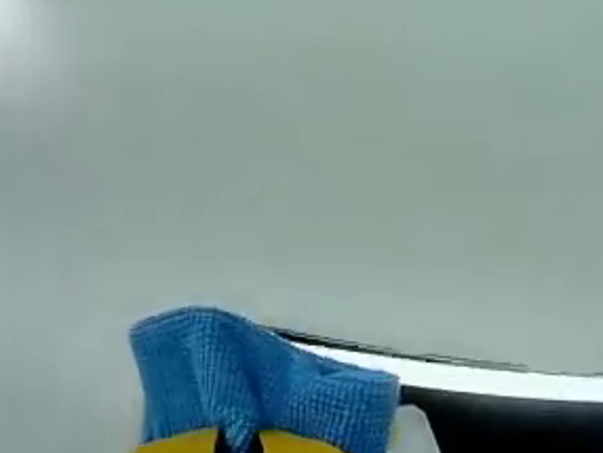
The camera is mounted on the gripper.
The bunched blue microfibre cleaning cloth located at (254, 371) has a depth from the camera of 11.3 cm.
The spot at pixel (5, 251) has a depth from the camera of 18.8 cm.
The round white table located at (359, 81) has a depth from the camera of 19.8 cm.
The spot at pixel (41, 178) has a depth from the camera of 20.6 cm.
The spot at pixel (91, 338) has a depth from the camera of 16.0 cm.
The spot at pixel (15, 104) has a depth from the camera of 24.3 cm.
